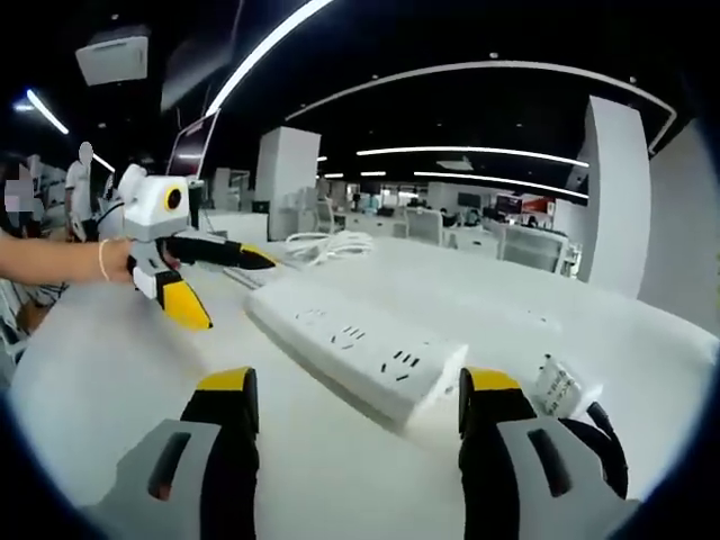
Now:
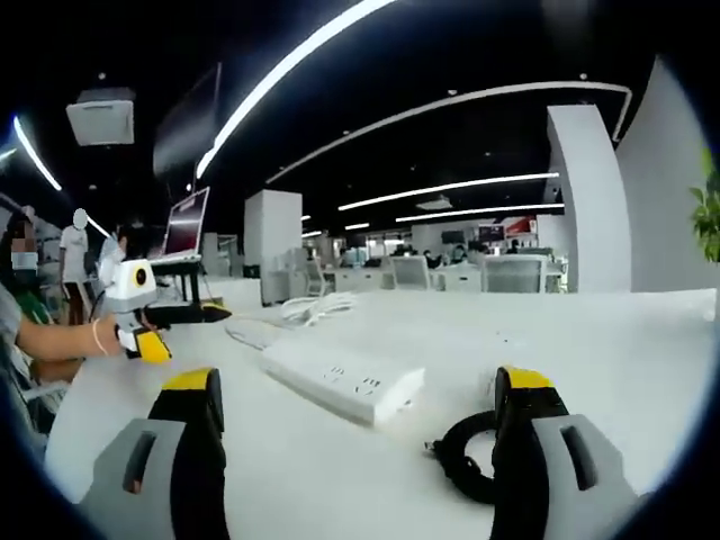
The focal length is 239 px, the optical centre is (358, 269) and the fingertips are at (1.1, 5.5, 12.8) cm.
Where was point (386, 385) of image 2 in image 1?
[430, 368]
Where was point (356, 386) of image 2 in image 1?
[382, 362]
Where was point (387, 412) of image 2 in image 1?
[426, 404]
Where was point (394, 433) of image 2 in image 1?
[425, 430]
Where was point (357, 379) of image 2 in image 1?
[384, 352]
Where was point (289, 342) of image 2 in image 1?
[291, 284]
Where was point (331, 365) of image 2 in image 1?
[344, 323]
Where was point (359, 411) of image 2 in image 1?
[383, 400]
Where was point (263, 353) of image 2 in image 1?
[255, 294]
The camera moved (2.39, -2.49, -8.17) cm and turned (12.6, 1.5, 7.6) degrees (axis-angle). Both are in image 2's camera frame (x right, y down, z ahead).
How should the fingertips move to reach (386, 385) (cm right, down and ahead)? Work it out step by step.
Same point in image 1: (430, 368)
Lens distortion: small
With the camera's turn undone = (430, 368) rotated by (-12.6, -1.5, -7.6) degrees = (449, 424)
Parallax in x = 449 - 386 = 63 px
Pixels from centre = 449 - 358 = 91 px
Depth = (focal length * move right - pixels from centre * move ahead) / parallax = (239 * 2.39 - 91 * (-8.17)) / 63 = (571.21 - (-743.47)) / 63 = 1314.68 / 63 = 20.9 cm
Right of the camera: about 2.7 cm
Down from the camera: about 11.2 cm
Offset = (right, down, depth) - fingertips = (2.7, 11.2, 20.9) - (1.1, 5.5, 12.8) = (1.6, 5.7, 8.1) cm
Between the fingers? no
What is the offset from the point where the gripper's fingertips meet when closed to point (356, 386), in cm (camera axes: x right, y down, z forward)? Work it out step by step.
Same point in image 1: (382, 362)
Lens distortion: too large to triangulate
Depth: about 21.3 cm
Right of the camera: about -0.2 cm
Down from the camera: about 11.4 cm
Offset = (right, down, depth) - fingertips = (-0.2, 11.4, 21.3) - (1.1, 5.5, 12.8) = (-1.3, 5.9, 8.5) cm
Between the fingers? no
